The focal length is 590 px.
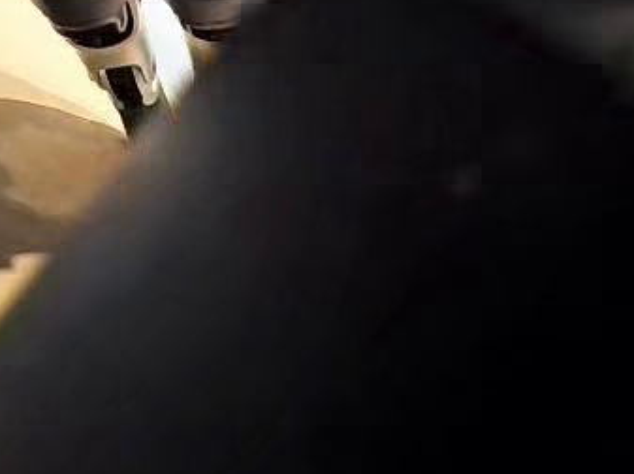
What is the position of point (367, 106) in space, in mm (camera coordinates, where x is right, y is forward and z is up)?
(5, 58, 12)

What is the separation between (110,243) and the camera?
0.060 meters

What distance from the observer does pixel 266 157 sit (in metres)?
0.059

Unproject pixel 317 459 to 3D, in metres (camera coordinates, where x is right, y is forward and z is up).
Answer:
(0.000, 0.048, -0.019)

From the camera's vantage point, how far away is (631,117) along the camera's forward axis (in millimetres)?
53

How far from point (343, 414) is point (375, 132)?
0.026 m

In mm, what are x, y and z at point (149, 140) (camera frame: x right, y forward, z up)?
(-18, 63, 10)

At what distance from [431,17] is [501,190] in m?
0.017

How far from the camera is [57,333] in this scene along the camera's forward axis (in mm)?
57

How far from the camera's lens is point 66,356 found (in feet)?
0.184

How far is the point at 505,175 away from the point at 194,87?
1.28 inches

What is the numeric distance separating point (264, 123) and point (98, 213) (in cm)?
2.0

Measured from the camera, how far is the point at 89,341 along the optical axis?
5.6cm

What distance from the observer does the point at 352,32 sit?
0.059m

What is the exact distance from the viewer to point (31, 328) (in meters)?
0.059

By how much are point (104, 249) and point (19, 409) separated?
0.018 metres

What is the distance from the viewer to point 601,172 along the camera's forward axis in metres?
0.052
